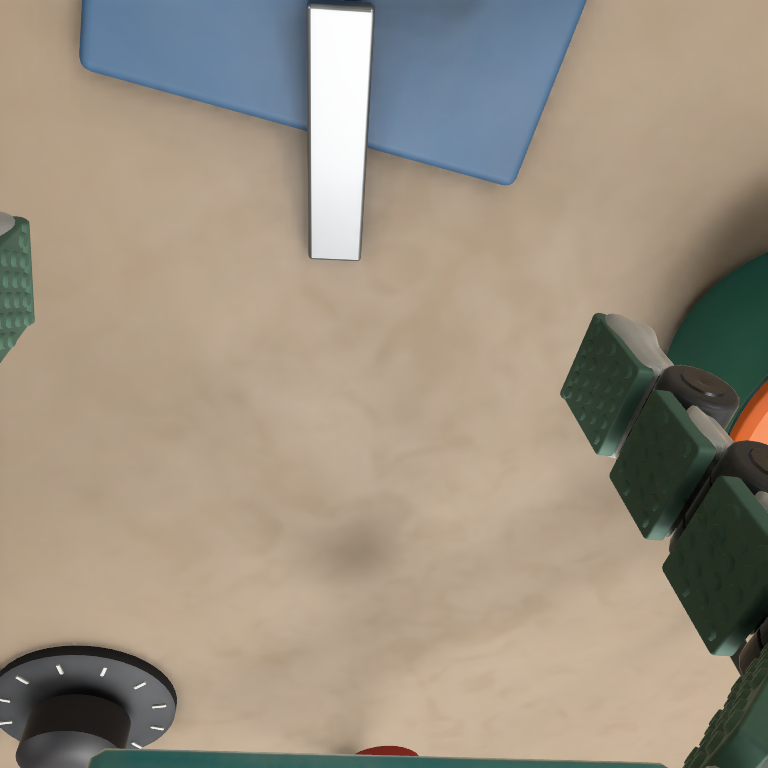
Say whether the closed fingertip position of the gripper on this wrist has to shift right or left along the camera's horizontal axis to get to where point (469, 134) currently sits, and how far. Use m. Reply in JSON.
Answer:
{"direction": "right", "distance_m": 0.042}

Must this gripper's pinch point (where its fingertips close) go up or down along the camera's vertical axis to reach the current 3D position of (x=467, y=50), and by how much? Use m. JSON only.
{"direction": "up", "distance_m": 0.092}

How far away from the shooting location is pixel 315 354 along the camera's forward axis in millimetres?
293

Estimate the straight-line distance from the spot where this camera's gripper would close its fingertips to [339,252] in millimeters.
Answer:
118

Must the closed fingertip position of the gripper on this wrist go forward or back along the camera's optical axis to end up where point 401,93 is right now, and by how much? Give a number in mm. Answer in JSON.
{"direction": "forward", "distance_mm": 80}

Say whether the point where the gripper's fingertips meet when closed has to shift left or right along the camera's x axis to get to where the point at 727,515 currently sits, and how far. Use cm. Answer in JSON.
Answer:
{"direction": "right", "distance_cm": 6.5}

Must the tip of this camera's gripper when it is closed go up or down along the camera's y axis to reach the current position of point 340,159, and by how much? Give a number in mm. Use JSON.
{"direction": "up", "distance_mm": 61}

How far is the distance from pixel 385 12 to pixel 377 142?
0.129 feet

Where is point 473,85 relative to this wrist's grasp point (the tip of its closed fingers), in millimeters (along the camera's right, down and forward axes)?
(42, -84, 81)

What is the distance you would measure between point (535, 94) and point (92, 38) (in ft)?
0.464

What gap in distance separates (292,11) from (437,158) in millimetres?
65

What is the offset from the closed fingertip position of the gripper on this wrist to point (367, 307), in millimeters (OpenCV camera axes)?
(6, -16, 135)

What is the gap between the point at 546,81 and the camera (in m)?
0.231

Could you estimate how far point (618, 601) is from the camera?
40.6 centimetres

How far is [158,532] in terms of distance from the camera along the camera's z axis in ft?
1.123

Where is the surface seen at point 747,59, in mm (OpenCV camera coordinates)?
(127, -113, 242)

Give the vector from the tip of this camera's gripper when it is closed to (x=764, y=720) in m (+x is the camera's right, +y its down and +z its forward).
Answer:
(0.052, 0.050, -0.076)

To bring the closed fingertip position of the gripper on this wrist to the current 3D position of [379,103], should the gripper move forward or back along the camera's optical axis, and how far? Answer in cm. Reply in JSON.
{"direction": "forward", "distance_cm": 8.1}

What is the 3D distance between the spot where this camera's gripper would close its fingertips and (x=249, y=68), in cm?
11.6

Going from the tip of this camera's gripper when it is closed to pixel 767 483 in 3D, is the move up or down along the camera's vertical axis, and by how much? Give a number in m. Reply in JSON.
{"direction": "down", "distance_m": 0.030}
